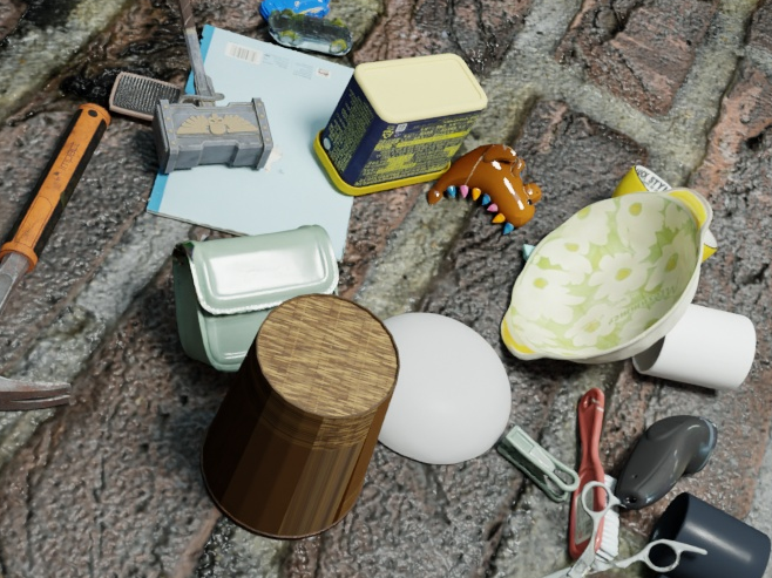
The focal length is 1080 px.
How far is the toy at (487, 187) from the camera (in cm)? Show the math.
Opposite edges: (439, 177), (533, 215)
Real span across the view: about 10.1 cm
Span in the image = sqrt((533 - 439)^2 + (215 - 177)^2) = 101 px
Depth = focal length * real span / span in the image = 1080 * 10.1 / 101 = 108.0 cm
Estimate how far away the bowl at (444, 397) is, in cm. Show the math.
Opposite edges: (440, 314), (440, 464)
Real span across the view: about 13.0 cm
Span in the image = 464 - 314 = 150 px
Depth = focal length * real span / span in the image = 1080 * 13.0 / 150 = 93.6 cm
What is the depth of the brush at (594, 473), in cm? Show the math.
Opposite edges: (584, 393), (584, 550)
Real span across the view: about 13.6 cm
Span in the image = 550 - 393 = 157 px
Depth = focal length * real span / span in the image = 1080 * 13.6 / 157 = 93.6 cm
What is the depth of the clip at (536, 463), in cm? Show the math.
Opposite edges: (501, 436), (572, 491)
Real span across the view: about 7.7 cm
Span in the image = sqrt((572 - 501)^2 + (491 - 436)^2) = 90 px
Depth = focal length * real span / span in the image = 1080 * 7.7 / 90 = 92.4 cm
